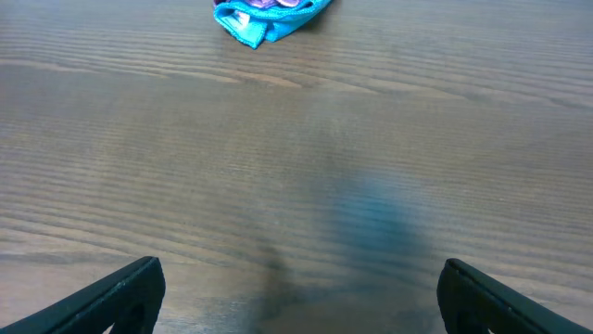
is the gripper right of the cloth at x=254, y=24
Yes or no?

Yes

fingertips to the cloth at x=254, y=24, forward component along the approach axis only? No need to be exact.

29 cm more.

